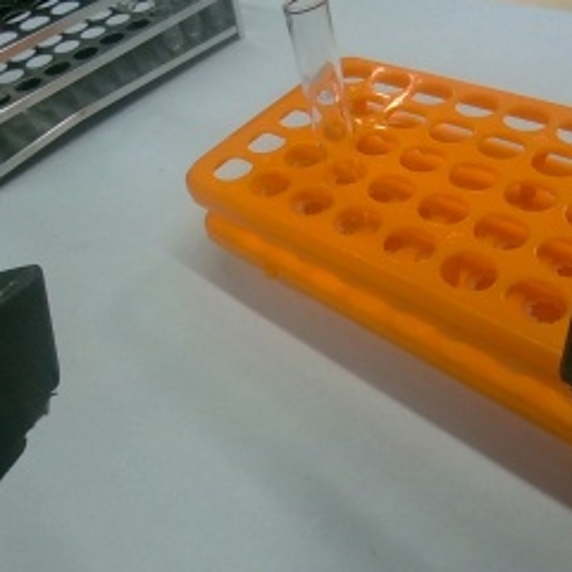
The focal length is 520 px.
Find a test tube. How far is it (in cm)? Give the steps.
Location: (315, 79)
Edge pixels: (305, 93), (343, 85)
Size in pixels = sqrt((343 - 305)^2 + (93 - 85)^2) = 39 px
True size ≈ 1.4 cm
Depth = focal length * true size / size in pixels = 520 * 1.4 / 39 = 18.7 cm
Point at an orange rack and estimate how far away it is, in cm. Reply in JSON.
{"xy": [515, 187], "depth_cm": 19.3}
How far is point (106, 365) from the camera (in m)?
0.228
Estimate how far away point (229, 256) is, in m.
0.263
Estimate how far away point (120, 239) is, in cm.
28.4
